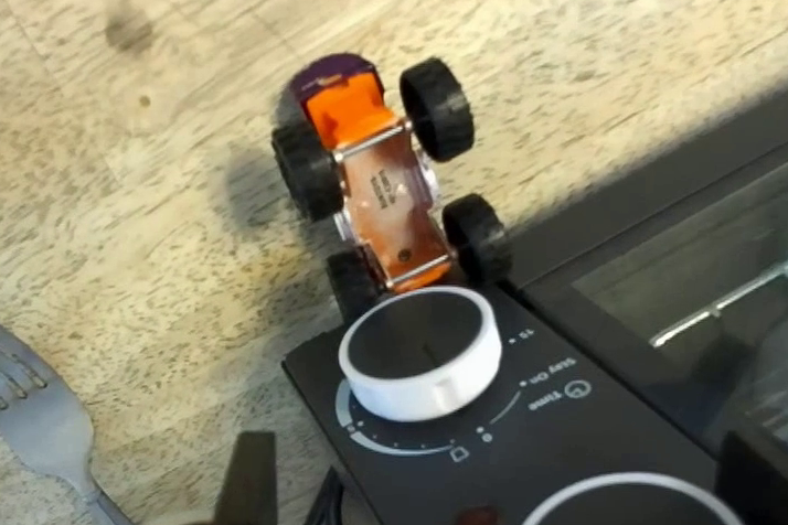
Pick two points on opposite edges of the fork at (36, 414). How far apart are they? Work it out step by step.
True size ~ 2.7 cm
Opposite edges: (7, 443), (66, 386)
Apparent size = sqrt((66 - 7)**2 + (443 - 386)**2) = 82 px
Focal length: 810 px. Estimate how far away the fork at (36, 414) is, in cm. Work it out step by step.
Depth = focal length * true size / apparent size = 810 * 2.7 / 82 = 26.7 cm
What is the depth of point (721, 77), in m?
0.295
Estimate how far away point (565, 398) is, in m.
0.204
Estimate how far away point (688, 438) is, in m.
0.184
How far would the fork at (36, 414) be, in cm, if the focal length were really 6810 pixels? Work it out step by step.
Depth = focal length * true size / apparent size = 6810 * 2.7 / 82 = 224.2 cm
